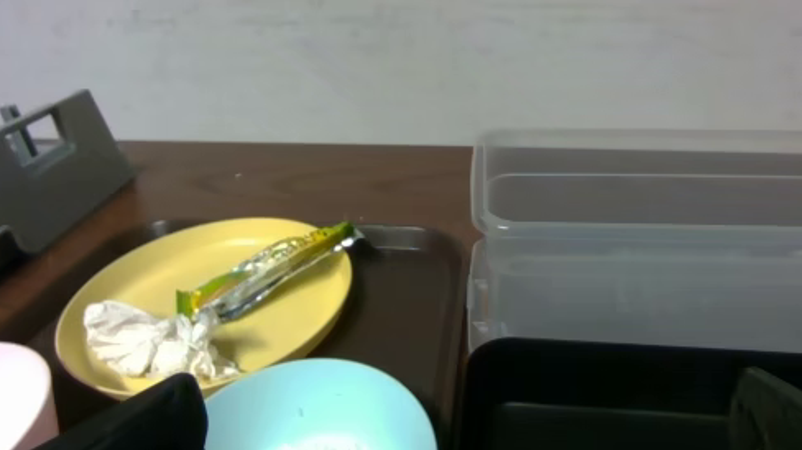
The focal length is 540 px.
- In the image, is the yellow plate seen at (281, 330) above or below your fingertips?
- Above.
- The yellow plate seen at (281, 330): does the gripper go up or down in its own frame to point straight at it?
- Down.
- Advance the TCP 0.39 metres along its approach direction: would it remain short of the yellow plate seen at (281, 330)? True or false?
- False.
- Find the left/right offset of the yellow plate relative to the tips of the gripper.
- Left 0.116 metres.
